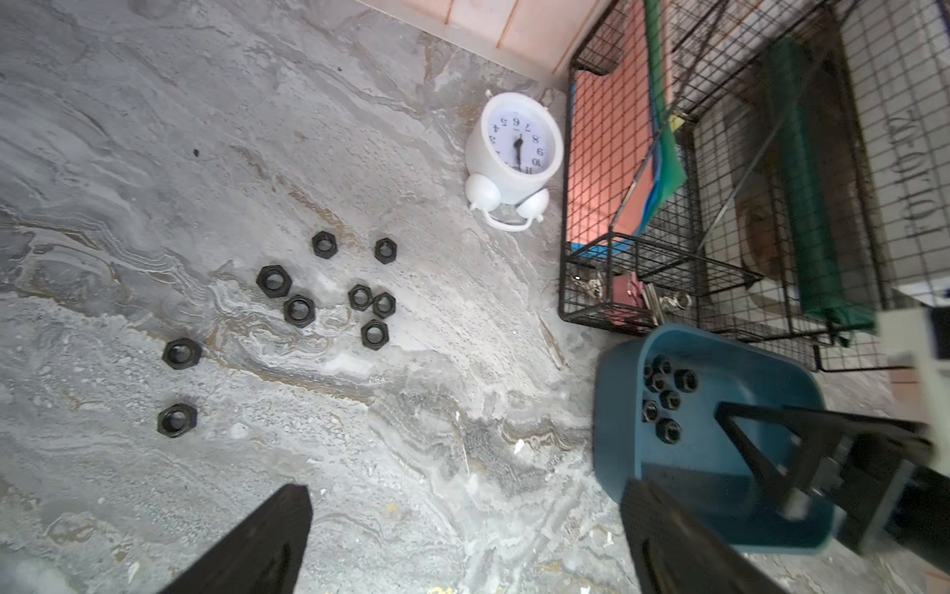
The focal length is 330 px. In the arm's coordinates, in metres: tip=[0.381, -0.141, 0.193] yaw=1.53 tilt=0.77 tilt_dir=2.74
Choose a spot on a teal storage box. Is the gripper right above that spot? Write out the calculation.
Teal storage box: pixel (700, 471)
Going straight down, the gripper lands at: (391, 428)
Offset right in the image ≈ 0.316 m
Offset up in the image ≈ -0.049 m
Image right, in the arm's axes = (cos(yaw), sin(yaw)) = (cos(1.53), sin(1.53)) = (0.041, 0.999)
Image up, in the arm's axes = (-sin(yaw), cos(yaw)) = (-0.999, 0.041)
Move = offset right × image right + offset up × image up = 0.316 × (0.041, 0.999) + (-0.049) × (-0.999, 0.041) = (0.062, 0.314) m
New position = tip + move = (0.381, -0.141) + (0.062, 0.314) = (0.443, 0.173) m
Distance to move = √(0.062² + 0.314²) = 0.320 m
Lined up (within 0.02 m)? 0.320 ≥ 0.02, so no
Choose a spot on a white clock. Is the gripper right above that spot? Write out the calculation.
White clock: pixel (516, 145)
Going straight down, the gripper lands at: (391, 428)
Offset right in the image ≈ 0.098 m
Offset up in the image ≈ 0.236 m
Image right, in the arm's axes = (cos(yaw), sin(yaw)) = (cos(1.53), sin(1.53)) = (0.041, 0.999)
Image up, in the arm's axes = (-sin(yaw), cos(yaw)) = (-0.999, 0.041)
Move = offset right × image right + offset up × image up = 0.098 × (0.041, 0.999) + 0.236 × (-0.999, 0.041) = (-0.232, 0.108) m
New position = tip + move = (0.381, -0.141) + (-0.232, 0.108) = (0.149, -0.033) m
Distance to move = √((-0.232)² + 0.108²) = 0.256 m
Lined up (within 0.02 m)? 0.256 ≥ 0.02, so no
